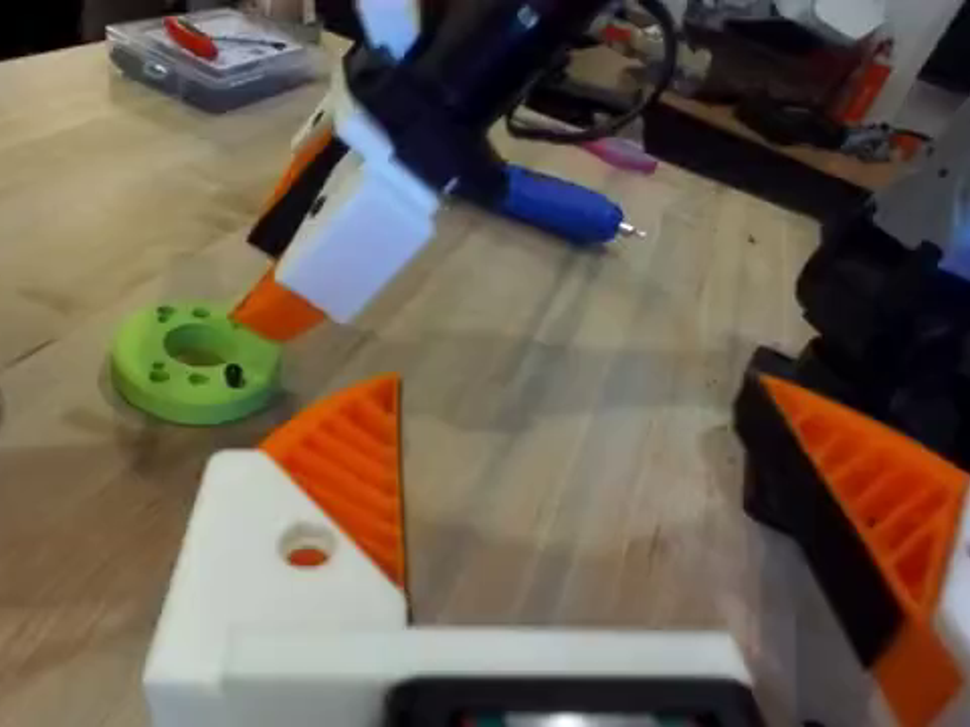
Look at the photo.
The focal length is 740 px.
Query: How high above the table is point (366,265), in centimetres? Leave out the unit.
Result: 12.5
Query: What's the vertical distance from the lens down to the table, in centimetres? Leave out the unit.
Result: 26.9
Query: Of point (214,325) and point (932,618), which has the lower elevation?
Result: point (214,325)
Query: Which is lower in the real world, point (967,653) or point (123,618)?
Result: point (123,618)
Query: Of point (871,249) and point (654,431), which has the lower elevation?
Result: point (654,431)
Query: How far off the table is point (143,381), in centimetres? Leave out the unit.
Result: 1.7
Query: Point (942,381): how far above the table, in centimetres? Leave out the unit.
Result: 10.2
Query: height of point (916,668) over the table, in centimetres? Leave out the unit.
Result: 20.8
